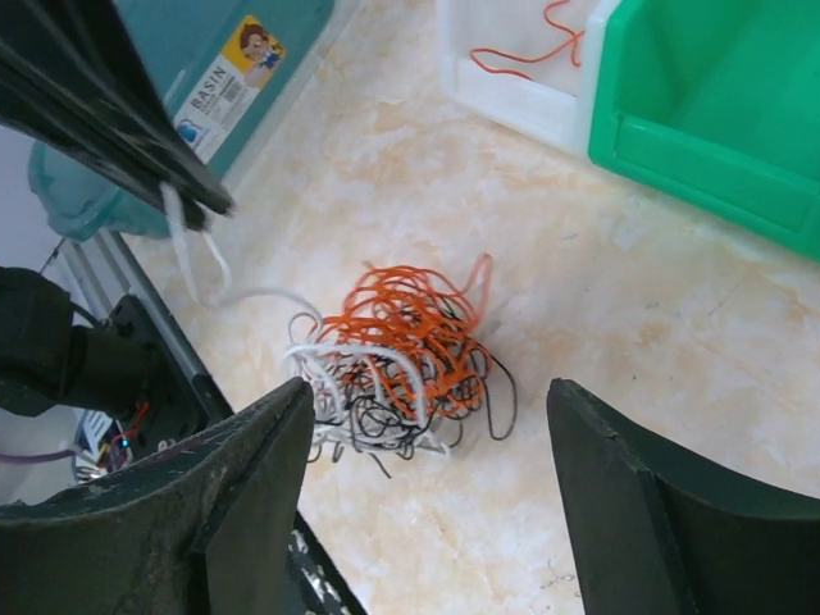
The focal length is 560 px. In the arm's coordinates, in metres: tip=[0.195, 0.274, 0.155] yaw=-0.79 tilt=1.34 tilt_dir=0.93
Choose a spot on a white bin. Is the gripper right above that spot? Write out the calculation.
White bin: at (543, 108)
Going straight down, the gripper lands at: (593, 465)
Offset right in the image ≈ 0.008 m, ignoring height (the point only appears left of the landing spot because of the viewpoint)
Offset up in the image ≈ 0.176 m
Image right, in the arm's axes = (cos(yaw), sin(yaw)) = (cos(-0.79), sin(-0.79)) = (0.704, -0.710)
Image up, in the arm's axes = (-sin(yaw), cos(yaw)) = (0.710, 0.704)
Move = offset right × image right + offset up × image up = 0.008 × (0.704, -0.710) + 0.176 × (0.710, 0.704) = (0.131, 0.118) m
Target = tip + move = (0.195, 0.274) + (0.131, 0.118) = (0.326, 0.392) m
Distance to move = √(0.131² + 0.118²) = 0.176 m
Lined up (within 0.02 m)? 0.176 ≥ 0.02, so no
